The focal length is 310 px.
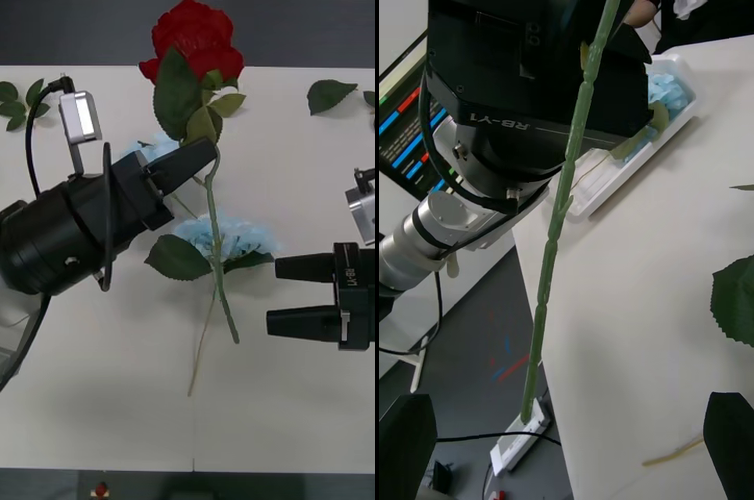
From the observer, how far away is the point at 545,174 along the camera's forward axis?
0.731ft

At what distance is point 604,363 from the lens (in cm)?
42.6

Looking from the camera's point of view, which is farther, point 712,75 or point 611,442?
point 712,75

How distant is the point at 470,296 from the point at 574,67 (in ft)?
9.46

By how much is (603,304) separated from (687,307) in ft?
0.47

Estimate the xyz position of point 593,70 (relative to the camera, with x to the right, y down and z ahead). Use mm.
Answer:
(13, -74, 125)

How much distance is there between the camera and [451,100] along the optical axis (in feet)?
0.46

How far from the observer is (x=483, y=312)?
248.4 centimetres

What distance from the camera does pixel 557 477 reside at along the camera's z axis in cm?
121.0

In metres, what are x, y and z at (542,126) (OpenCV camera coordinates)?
(-0.010, -0.064, 0.157)

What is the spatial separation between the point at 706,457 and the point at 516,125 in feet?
1.07

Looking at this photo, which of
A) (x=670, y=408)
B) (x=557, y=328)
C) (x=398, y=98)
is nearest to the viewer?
(x=670, y=408)

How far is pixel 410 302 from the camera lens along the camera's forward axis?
9.090ft

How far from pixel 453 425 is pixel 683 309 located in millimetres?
2009

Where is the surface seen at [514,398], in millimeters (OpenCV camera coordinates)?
(-257, 807, 1668)

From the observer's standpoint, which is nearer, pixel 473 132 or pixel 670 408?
pixel 473 132

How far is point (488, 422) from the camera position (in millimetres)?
1699

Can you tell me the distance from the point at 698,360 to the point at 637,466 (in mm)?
129

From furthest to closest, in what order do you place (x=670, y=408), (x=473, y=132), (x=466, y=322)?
(x=466, y=322), (x=670, y=408), (x=473, y=132)

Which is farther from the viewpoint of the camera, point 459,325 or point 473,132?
point 459,325

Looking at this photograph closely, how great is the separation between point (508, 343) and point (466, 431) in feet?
1.81

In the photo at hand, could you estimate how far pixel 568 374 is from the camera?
1.517 ft

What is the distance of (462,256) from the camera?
2.67m
